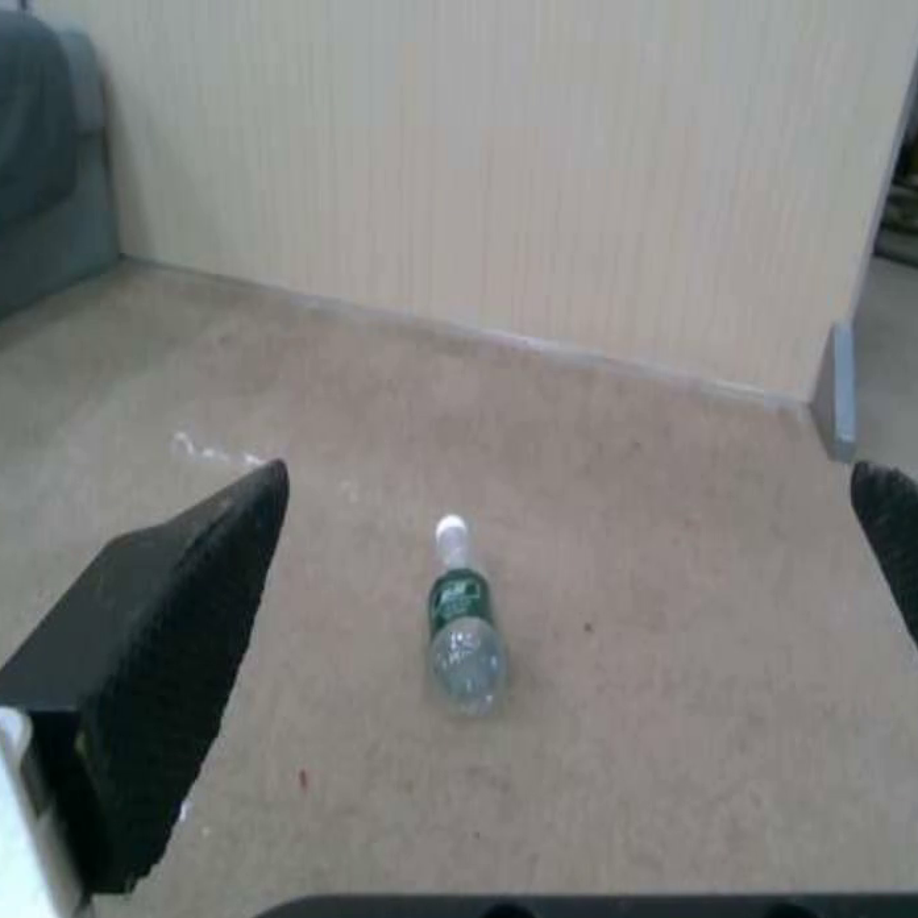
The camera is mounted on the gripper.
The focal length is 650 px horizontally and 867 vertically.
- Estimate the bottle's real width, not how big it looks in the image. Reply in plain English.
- Best guess: 4.8 cm.
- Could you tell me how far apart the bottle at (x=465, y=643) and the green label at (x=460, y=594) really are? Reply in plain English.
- 3.4 cm
